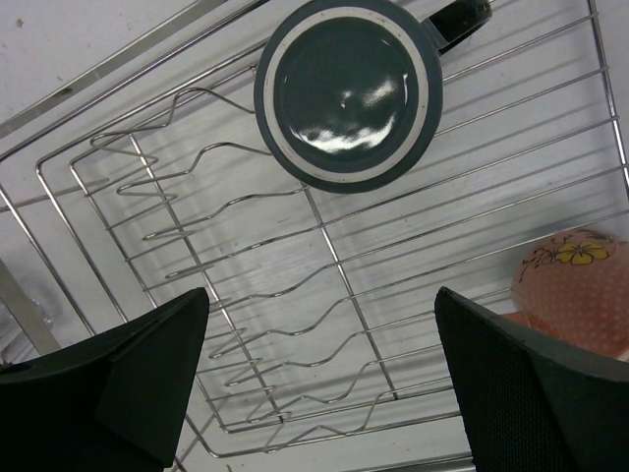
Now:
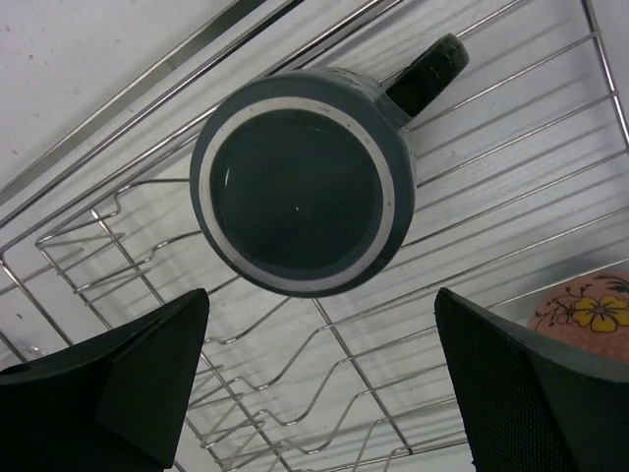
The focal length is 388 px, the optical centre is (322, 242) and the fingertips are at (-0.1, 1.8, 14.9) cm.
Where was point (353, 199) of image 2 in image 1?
[391, 103]
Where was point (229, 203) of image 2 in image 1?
[287, 96]
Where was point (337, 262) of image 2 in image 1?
[371, 156]
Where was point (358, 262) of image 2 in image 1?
[389, 158]
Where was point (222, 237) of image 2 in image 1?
[276, 126]
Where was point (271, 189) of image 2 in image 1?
[325, 87]
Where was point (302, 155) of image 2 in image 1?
[356, 59]
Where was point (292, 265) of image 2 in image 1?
[332, 157]
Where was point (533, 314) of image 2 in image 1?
[520, 262]
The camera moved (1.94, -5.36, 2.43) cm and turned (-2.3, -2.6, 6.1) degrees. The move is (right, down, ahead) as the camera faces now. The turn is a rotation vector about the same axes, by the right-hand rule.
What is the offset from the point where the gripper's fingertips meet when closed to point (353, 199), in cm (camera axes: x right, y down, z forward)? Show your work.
Same point in image 1: (391, 103)
Lens distortion: small
With the camera's turn undone = (391, 103) rotated by (2.3, 2.6, -6.1) degrees = (394, 76)
Parallax in y = 76 − 199 = -123 px
Pixels from centre = 76 − 242 = -166 px
Depth = (focal length × move down − pixels from centre × move ahead) ÷ parallax = (388 × (-5.36) − (-166) × 2.43) ÷ (-123) = (-2079.68 − (-403.38)) ÷ (-123) = -1676.3 ÷ (-123) = 13.6 cm
Right of the camera = (x − centre x) × depth ÷ focal length = (353 − 322) × 13.6 ÷ 388 = 1.1 cm
Down from the camera = (y − centre y) × depth ÷ focal length = (199 − 242) × 13.6 ÷ 388 = -1.5 cm
From the fingertips = (right, down, depth) − fingertips = (1.1, -1.5, 13.6) − (-0.1, 1.8, 14.9) = (1.2, -3.3, -1.3) cm
Between the fingers? no
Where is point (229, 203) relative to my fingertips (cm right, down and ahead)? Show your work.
Same point in image 1: (287, 96)
Lens distortion: small
With the camera's turn undone = (287, 96) rotated by (2.3, 2.6, -6.1) degrees = (288, 82)
Parallax in y = 82 − 203 = -121 px
Pixels from centre = 82 − 242 = -160 px
Depth = (focal length × move down − pixels from centre × move ahead) ÷ parallax = (388 × (-5.36) − (-160) × 2.43) ÷ (-121) = (-2079.68 − (-388.8)) ÷ (-121) = -1690.88 ÷ (-121) = 14.0 cm
Right of the camera = (x − centre x) × depth ÷ focal length = (229 − 322) × 14.0 ÷ 388 = -3.4 cm
Down from the camera = (y − centre y) × depth ÷ focal length = (203 − 242) × 14.0 ÷ 388 = -1.4 cm
From the fingertips = (right, down, depth) − fingertips = (-3.4, -1.4, 14.0) − (-0.1, 1.8, 14.9) = (-3.3, -3.2, -0.9) cm
Between the fingers? no
